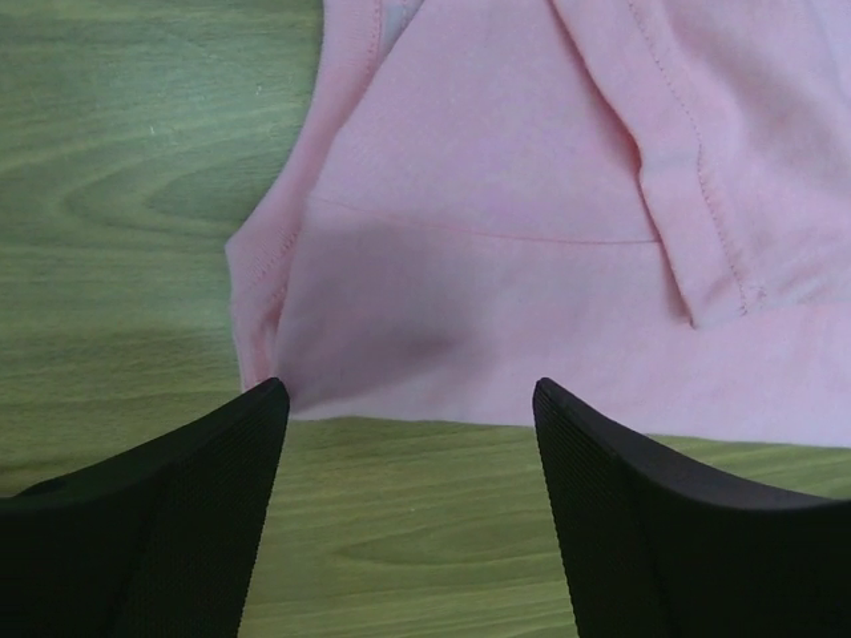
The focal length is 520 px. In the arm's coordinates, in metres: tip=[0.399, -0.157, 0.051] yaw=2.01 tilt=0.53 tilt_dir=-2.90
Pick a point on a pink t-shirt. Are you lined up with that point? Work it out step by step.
Pink t-shirt: pixel (592, 196)
Spot straight below the gripper: (401, 357)
Error right in the image ≈ 0.062 m
Error up in the image ≈ 0.050 m
Image right, in the arm's axes = (cos(yaw), sin(yaw)) = (cos(2.01), sin(2.01)) = (-0.425, 0.905)
Image up, in the arm's axes = (-sin(yaw), cos(yaw)) = (-0.905, -0.425)
Move = error right × image right + error up × image up = 0.062 × (-0.425, 0.905) + 0.050 × (-0.905, -0.425) = (-0.072, 0.035) m
Goal = tip + move = (0.399, -0.157) + (-0.072, 0.035) = (0.327, -0.122) m
Length of the move = √((-0.072)² + 0.035²) = 0.080 m
Lined up (within 0.02 m)? 0.080 ≥ 0.02, so no
